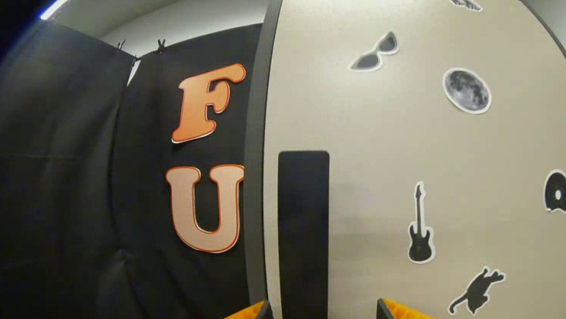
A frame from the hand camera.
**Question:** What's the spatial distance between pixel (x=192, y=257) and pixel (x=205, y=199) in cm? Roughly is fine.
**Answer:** It's about 23 cm.

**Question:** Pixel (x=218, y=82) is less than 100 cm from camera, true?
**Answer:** Yes

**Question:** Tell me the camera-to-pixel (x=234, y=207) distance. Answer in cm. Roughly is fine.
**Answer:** Close to 73 cm.

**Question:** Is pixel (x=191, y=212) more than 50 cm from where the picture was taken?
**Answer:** Yes

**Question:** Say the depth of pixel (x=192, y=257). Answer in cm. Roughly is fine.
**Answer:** Roughly 74 cm.

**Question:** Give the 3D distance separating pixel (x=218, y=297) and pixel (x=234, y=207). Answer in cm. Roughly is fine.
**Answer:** roughly 36 cm

